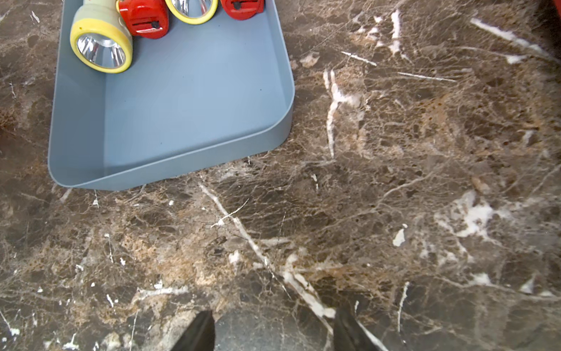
viewer distance to point [262, 92]: 8.1 inches
viewer distance to point [103, 147]: 8.4 inches
viewer distance to point [350, 207]: 6.7 inches
viewer distance to point [48, 319]: 7.2 inches
viewer distance to point [112, 89]: 9.2 inches
viewer distance to point [556, 78]: 6.8 inches
